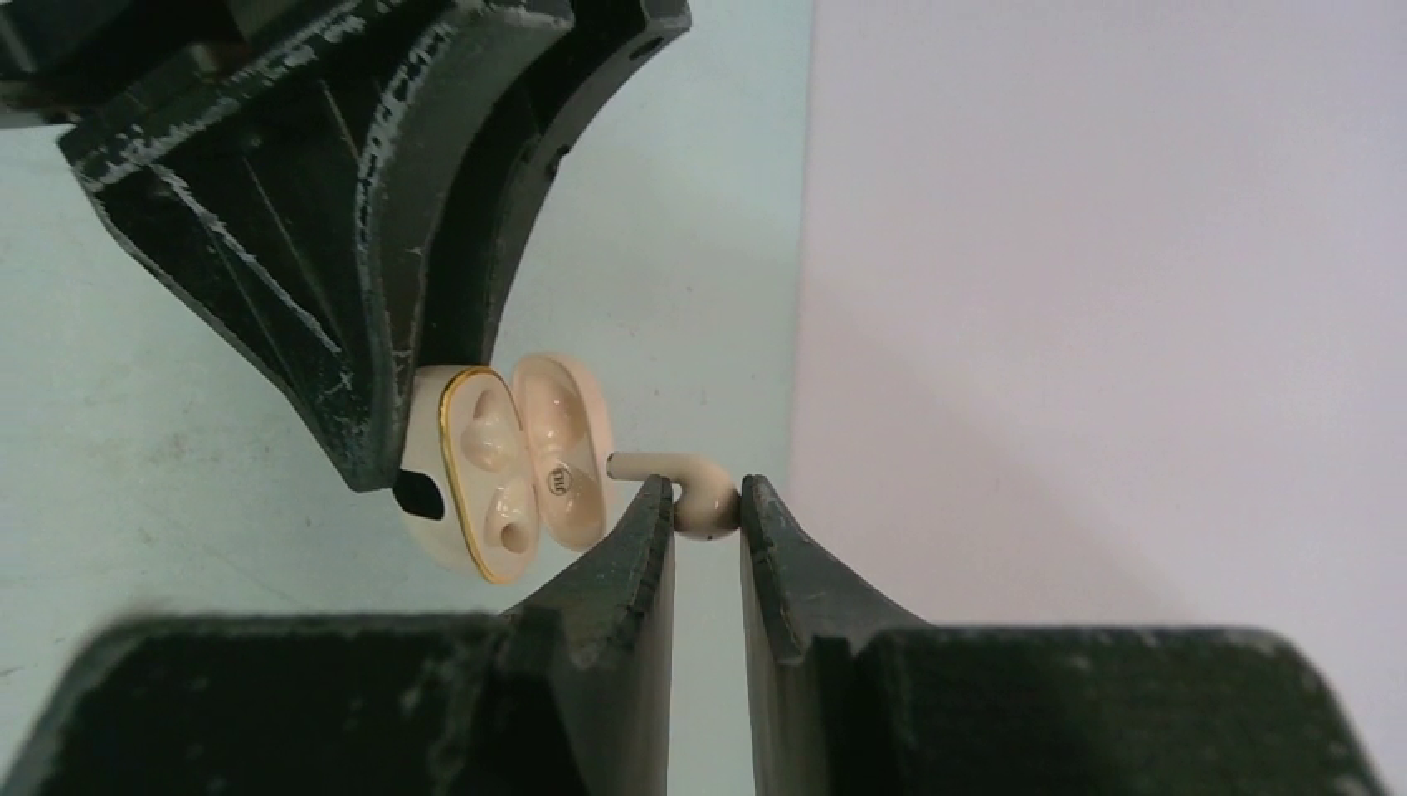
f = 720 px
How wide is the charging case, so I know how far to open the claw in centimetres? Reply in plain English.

Side to side, the width of the charging case is about 4.8 centimeters.

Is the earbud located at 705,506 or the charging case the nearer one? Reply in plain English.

Depth-wise, of the earbud located at 705,506 and the charging case, the nearer is the earbud.

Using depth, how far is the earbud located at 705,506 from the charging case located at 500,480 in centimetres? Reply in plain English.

The earbud located at 705,506 and the charging case located at 500,480 sit about 5.6 centimeters from each other.

